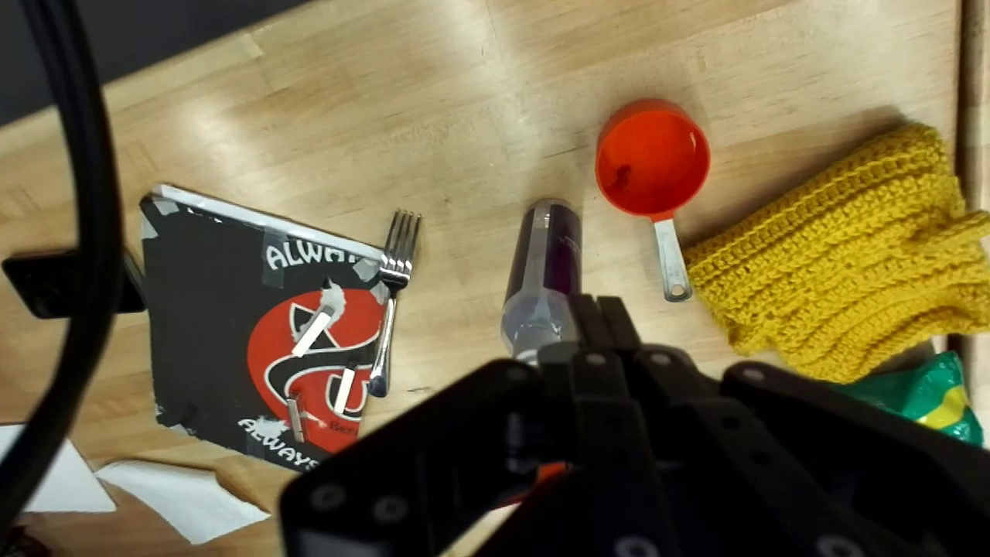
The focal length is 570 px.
Quick check: width of the black-and-red folder at (209, 309)? (Unit: cm)
Answer: 22.2 centimetres
Which one is closer to the lens, the red measuring cup at (654, 159) or the black-and-red folder at (209, 309), in this image?
Answer: The red measuring cup
If you measured straight from the yellow knitted cloth at (850, 254) to the fork at (397, 286) with a ruler, what would you get? (Unit: cm)
Answer: 33.6 centimetres
Measure the straight-line distance from the black-and-red folder at (209, 309) to the red measuring cup at (654, 159). (Unit: cm)
Answer: 41.9 centimetres
Report the depth value at the fork at (397, 286). (Unit: cm)
Answer: 48.1 centimetres
